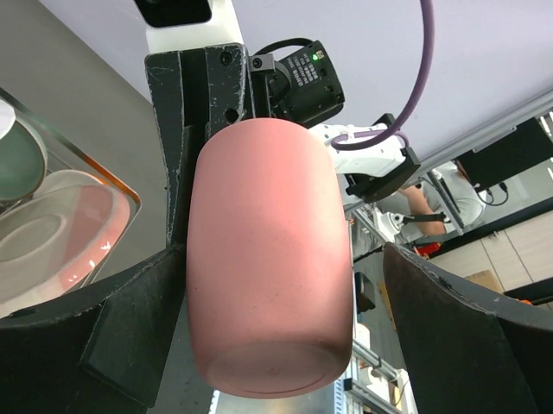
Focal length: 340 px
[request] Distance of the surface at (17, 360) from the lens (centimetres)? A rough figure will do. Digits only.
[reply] 6
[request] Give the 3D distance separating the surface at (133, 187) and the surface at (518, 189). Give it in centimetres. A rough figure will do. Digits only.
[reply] 497
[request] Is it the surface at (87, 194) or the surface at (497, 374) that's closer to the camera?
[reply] surface at (497, 374)
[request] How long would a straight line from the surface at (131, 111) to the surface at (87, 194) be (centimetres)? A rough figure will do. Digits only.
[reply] 40
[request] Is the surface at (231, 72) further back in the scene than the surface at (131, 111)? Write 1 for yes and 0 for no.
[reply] 0
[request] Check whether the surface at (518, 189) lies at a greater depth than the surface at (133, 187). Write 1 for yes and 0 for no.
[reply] 1
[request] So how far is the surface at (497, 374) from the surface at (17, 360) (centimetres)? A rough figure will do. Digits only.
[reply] 9
